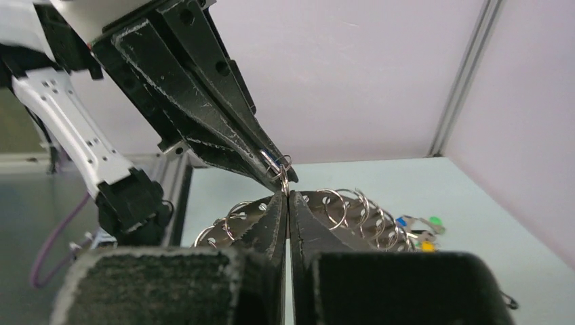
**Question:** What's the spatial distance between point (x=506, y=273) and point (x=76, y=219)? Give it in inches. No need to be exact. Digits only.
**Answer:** 32

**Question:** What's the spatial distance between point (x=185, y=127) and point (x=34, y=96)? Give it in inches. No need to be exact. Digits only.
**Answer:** 14

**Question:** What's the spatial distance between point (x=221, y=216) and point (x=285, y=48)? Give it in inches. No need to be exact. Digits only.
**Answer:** 16

